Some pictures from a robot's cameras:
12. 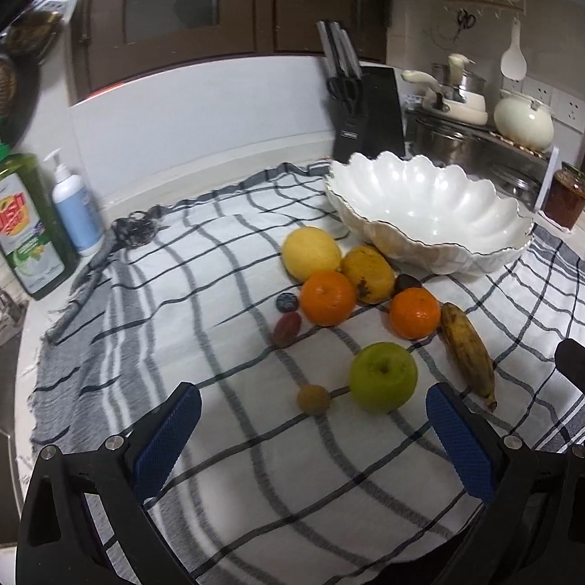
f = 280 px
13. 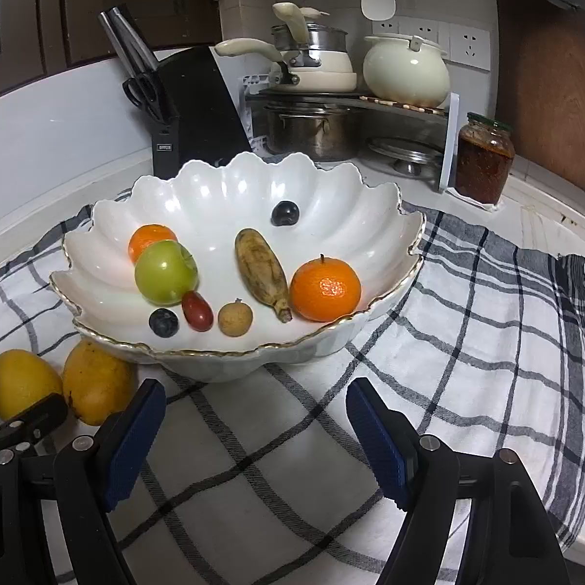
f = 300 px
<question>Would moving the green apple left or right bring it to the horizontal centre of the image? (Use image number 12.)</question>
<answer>Left</answer>
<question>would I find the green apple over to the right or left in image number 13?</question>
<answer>Left</answer>
